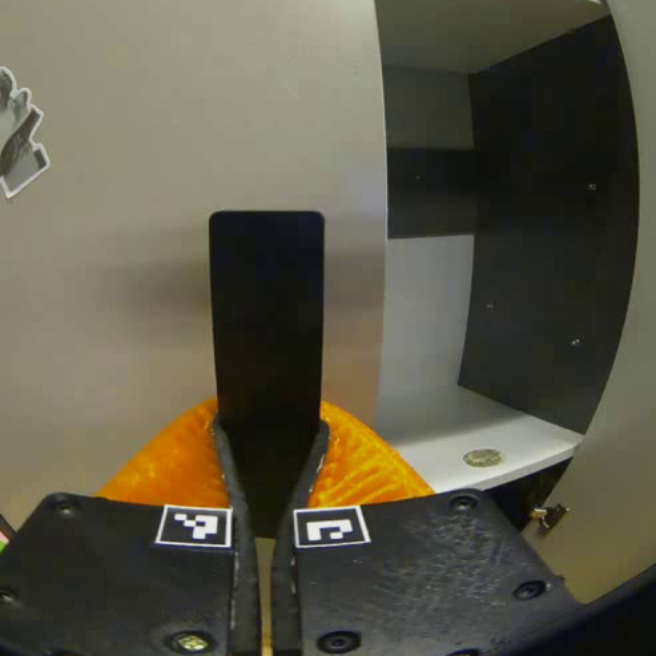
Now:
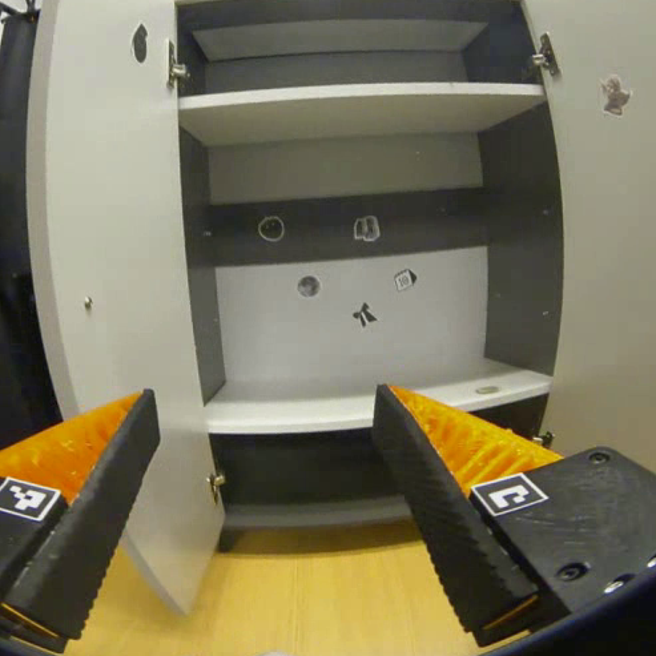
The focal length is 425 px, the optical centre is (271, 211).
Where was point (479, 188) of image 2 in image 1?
[468, 151]
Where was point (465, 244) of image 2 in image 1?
[442, 229]
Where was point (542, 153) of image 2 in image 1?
[592, 94]
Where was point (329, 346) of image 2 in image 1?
hidden
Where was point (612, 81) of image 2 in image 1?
out of view
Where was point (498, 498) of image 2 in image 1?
on the gripper
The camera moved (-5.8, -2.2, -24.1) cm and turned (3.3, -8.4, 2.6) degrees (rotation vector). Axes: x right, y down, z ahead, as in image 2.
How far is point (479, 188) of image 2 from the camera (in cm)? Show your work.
Match in image 1: (468, 151)
Lens distortion: too large to triangulate
Depth ≈ 68.9 cm
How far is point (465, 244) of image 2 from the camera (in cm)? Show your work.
Match in image 1: (442, 229)
Lens distortion: too large to triangulate
Depth ≈ 68.8 cm
